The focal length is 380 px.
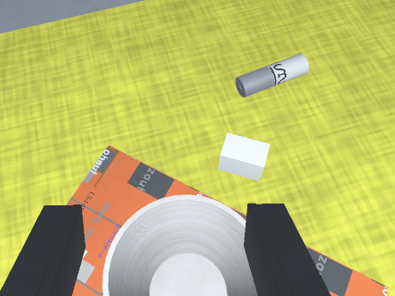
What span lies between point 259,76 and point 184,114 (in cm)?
7.9

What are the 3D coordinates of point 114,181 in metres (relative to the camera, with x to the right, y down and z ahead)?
(-0.069, 0.027, 0.319)

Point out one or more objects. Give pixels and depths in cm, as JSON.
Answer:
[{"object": "block", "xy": [243, 156], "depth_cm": 31.5}, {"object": "cup", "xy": [181, 273], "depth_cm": 28.4}, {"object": "battery", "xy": [271, 74], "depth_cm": 36.6}]

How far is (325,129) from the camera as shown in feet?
1.191

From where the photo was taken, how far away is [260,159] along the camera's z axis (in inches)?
12.37

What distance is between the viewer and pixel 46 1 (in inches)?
58.55

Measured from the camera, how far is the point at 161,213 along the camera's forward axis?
229 millimetres

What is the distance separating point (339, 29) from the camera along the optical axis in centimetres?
41.8

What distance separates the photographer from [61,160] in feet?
1.134

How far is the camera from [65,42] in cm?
40.8

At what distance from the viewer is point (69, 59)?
0.398 meters

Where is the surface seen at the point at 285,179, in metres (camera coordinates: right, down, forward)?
(0.076, 0.027, 0.341)

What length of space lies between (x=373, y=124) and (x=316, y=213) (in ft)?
0.350

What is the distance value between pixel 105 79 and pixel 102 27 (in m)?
0.074
